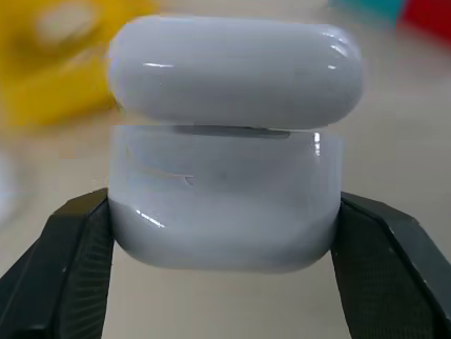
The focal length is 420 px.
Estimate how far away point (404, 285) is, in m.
0.065
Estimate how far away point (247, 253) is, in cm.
8.4
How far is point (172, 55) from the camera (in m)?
0.076
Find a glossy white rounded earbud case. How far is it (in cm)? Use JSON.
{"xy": [225, 186], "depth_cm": 8.6}
